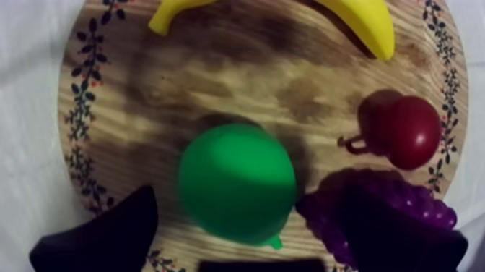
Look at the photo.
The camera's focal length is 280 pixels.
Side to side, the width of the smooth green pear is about 6.4 cm.
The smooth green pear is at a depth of 13.3 cm.
